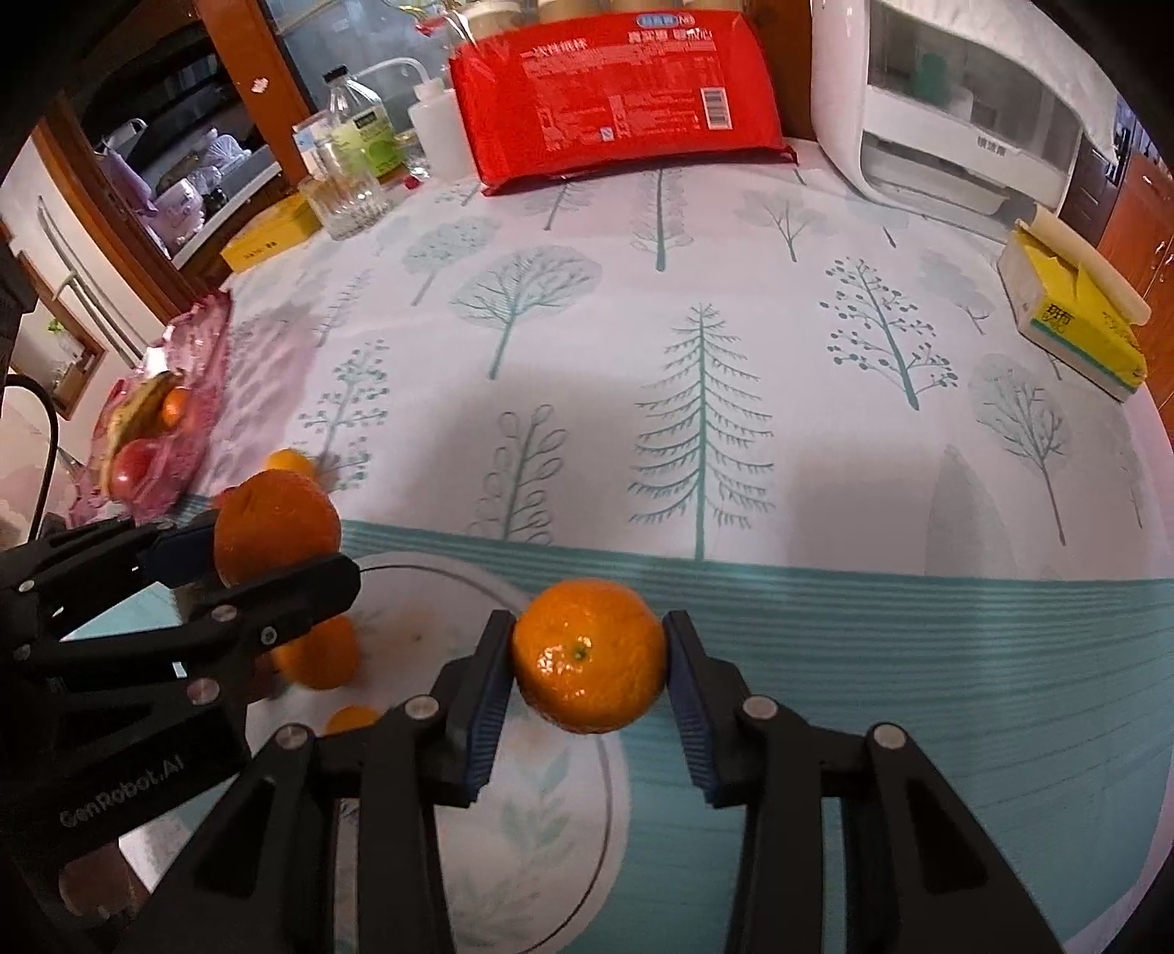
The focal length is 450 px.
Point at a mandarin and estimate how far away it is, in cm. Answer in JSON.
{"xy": [588, 643], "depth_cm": 9.8}
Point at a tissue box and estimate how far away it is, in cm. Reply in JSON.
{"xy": [287, 223], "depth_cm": 38.7}
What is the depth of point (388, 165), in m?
0.397
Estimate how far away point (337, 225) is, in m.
0.364
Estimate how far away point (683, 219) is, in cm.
27.6
